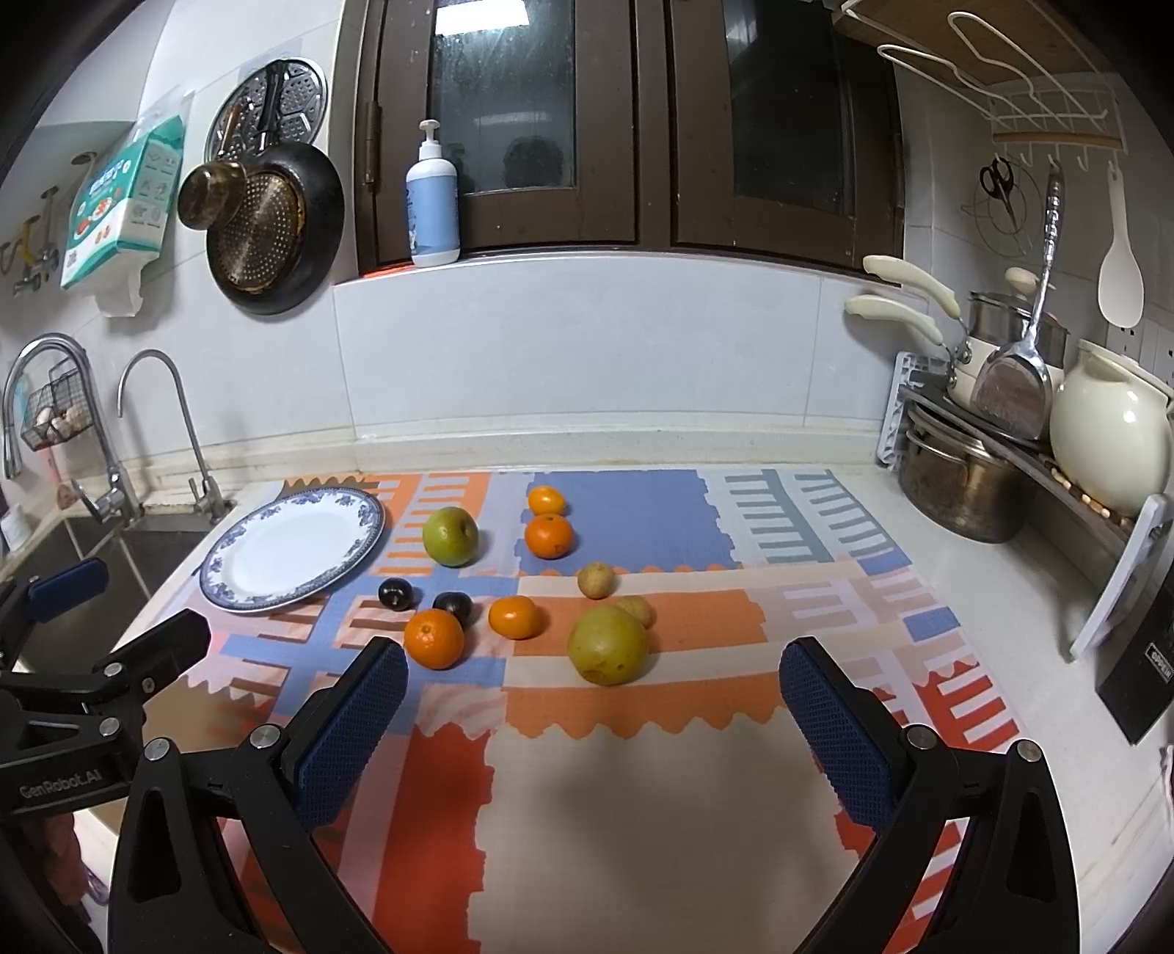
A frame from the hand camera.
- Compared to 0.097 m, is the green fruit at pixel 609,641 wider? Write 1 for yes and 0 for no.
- 0
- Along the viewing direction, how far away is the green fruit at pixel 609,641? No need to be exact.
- 0.25 m.
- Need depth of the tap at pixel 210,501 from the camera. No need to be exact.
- 0.45 m.
